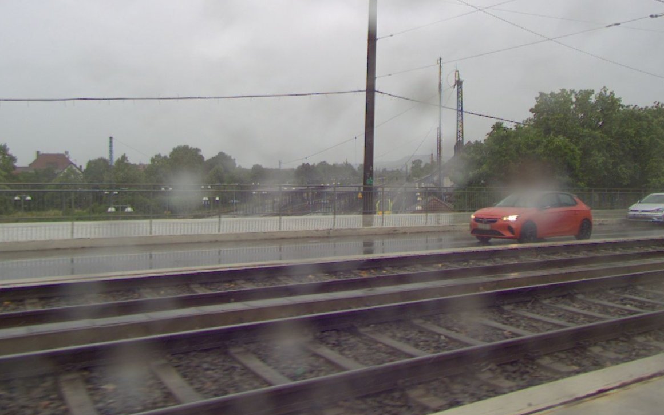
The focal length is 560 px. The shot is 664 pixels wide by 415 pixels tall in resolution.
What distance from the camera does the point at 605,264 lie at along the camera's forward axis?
9.06 metres

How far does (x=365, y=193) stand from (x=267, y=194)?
500 centimetres

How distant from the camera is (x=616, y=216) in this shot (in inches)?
1079

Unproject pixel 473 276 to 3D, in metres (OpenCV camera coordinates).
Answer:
(1.84, 0.85, 7.47)

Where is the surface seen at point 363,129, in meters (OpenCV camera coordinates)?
(1.44, -3.41, 25.34)

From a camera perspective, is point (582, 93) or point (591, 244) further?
point (582, 93)

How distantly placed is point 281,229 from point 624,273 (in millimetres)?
11035

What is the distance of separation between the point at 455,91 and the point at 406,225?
3317cm

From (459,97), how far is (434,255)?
4264cm

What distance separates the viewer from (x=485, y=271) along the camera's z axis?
7.78 m

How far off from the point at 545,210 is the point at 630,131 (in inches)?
2814

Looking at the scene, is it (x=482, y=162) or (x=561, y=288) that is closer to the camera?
(x=561, y=288)

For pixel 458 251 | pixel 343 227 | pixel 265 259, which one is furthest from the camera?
pixel 343 227

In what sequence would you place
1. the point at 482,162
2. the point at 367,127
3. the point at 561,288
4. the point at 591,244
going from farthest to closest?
the point at 482,162
the point at 367,127
the point at 591,244
the point at 561,288

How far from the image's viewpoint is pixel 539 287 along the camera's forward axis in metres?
7.15

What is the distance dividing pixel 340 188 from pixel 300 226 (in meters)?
6.46

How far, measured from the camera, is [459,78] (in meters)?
50.4

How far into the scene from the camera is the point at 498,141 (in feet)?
123

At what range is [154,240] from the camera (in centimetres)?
1543

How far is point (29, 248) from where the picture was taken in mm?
13834

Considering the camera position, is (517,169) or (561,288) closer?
(561,288)

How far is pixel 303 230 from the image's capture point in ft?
59.3

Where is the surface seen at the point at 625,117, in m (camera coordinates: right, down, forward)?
(39.62, -11.79, 76.75)
